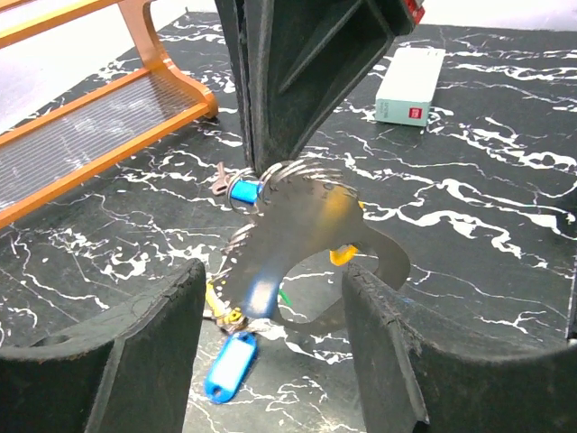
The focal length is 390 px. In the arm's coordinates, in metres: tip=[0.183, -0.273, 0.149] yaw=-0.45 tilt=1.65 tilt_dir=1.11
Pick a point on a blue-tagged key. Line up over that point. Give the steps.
Blue-tagged key: at (231, 364)
Where the gripper would land: (306, 397)
Offset right in the image ≈ -0.050 m
Offset up in the image ≈ 0.023 m
Image right, in the arm's axes = (cos(yaw), sin(yaw)) = (cos(-0.45), sin(-0.45)) = (0.900, -0.435)
Image up, in the arm's axes = (-sin(yaw), cos(yaw)) = (0.435, 0.900)
Move = offset right * image right + offset up * image up = -0.050 * (0.900, -0.435) + 0.023 * (0.435, 0.900) = (-0.035, 0.042) m
Target = tip + move = (0.183, -0.273) + (-0.035, 0.042) = (0.148, -0.231) m
Length of the move = sqrt((-0.035)^2 + 0.042^2) = 0.055 m
Lined up to begin with (within 0.02 m)? 0.055 >= 0.02, so no
